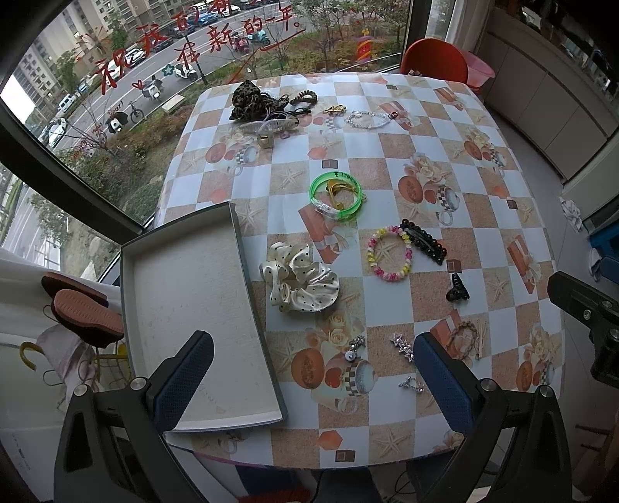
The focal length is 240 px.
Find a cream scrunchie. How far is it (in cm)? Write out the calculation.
Pixel: (301, 285)
Edges: (261, 276), (338, 278)
Size in pixels = √((338 - 261)² + (278 - 276)²) = 77 px
True size ≈ 9.4 cm
Depth = focal length × true size / size in pixels = 240 × 9.4 / 77 = 29.3 cm
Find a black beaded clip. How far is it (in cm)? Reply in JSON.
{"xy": [422, 240], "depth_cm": 31.1}
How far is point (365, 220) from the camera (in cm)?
33.5
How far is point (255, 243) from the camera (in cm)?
33.5
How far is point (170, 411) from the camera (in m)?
0.064
